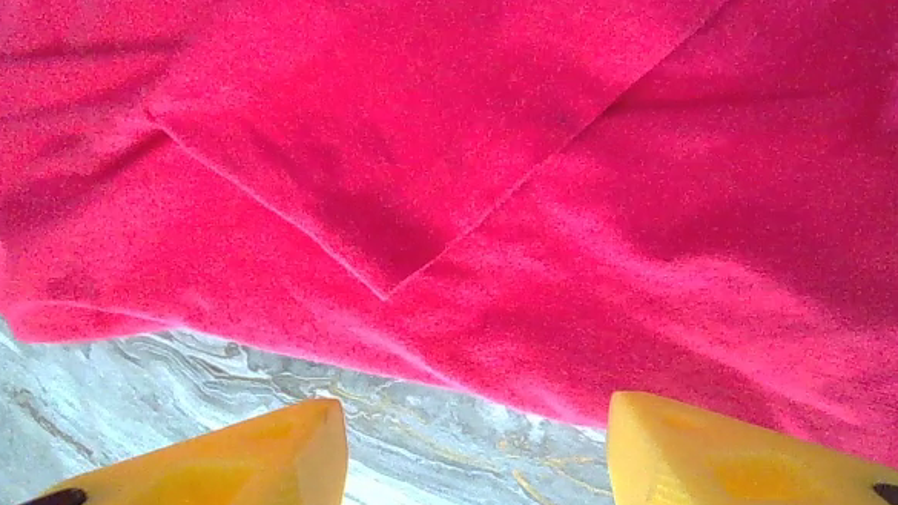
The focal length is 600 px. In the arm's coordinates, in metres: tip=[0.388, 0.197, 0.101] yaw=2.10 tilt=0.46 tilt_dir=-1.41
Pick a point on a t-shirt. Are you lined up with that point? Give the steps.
T-shirt: pixel (515, 59)
Where the gripper would land: (594, 255)
Error right in the picture ≈ -0.021 m
Error up in the picture ≈ 0.051 m
Picture right, in the arm's axes = (cos(yaw), sin(yaw)) = (cos(2.10), sin(2.10)) = (-0.505, 0.863)
Picture up, in the arm's axes = (-sin(yaw), cos(yaw)) = (-0.863, -0.505)
Move = error right × picture right + error up × picture up = -0.021 × (-0.505, 0.863) + 0.051 × (-0.863, -0.505) = (-0.033, -0.044) m
Goal = tip + move = (0.388, 0.197) + (-0.033, -0.044) = (0.355, 0.153) m
Length of the move = √((-0.033)² + (-0.044)²) = 0.055 m
Lined up (within 0.02 m)? 0.055 ≥ 0.02, so no
